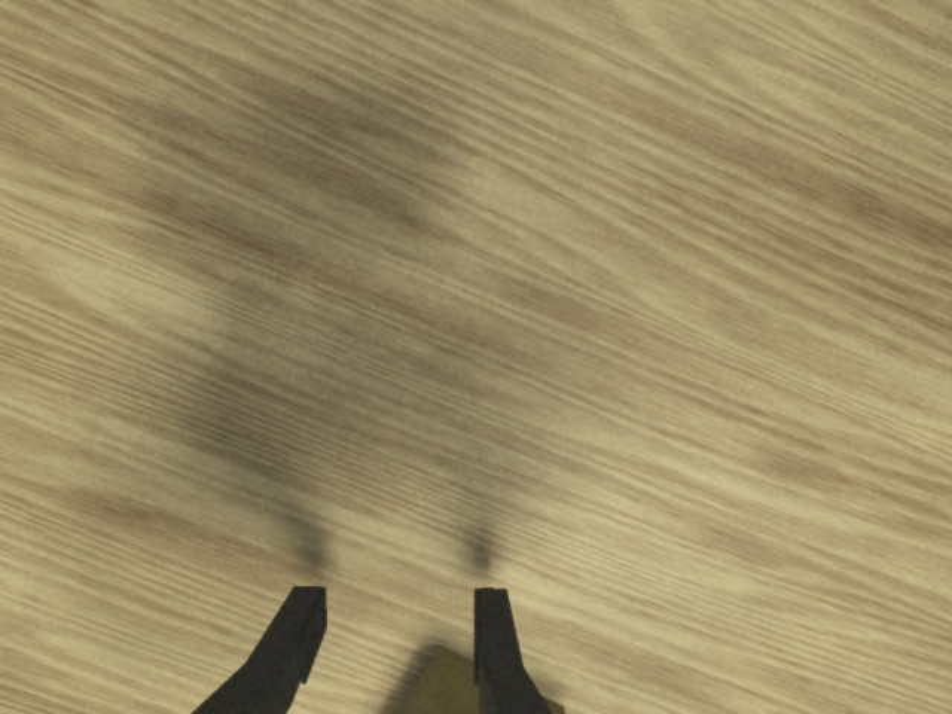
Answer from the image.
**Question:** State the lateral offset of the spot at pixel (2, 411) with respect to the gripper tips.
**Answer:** left: 102 mm

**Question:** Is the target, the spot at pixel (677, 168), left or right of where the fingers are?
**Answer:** right

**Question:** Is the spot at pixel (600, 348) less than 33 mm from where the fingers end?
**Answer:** nope

